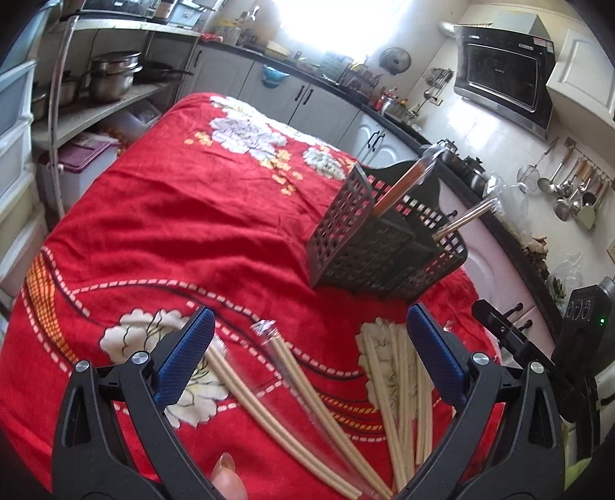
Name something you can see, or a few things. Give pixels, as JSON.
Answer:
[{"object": "range hood", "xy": [504, 73]}]

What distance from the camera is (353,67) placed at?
1.624 m

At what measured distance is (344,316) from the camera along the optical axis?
0.245 m

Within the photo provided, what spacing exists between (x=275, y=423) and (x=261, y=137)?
47.8 centimetres

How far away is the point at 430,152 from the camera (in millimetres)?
123

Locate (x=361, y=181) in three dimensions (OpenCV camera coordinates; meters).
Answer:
(0.052, -0.061, 0.215)

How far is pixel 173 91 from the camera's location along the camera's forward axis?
1175 mm

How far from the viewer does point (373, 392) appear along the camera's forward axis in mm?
191

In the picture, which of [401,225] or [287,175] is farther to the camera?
[287,175]

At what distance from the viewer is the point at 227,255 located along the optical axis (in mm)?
226

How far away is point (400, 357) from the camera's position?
0.231 meters

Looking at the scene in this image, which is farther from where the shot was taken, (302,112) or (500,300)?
(302,112)

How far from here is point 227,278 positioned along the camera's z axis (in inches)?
8.19

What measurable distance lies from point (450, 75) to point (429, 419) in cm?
232.1

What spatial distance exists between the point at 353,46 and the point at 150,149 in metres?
2.165

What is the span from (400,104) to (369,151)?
569 mm

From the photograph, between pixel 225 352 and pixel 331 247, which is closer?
pixel 225 352

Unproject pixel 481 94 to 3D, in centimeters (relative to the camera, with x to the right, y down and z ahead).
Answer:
(116.9, -101.0, 101.8)
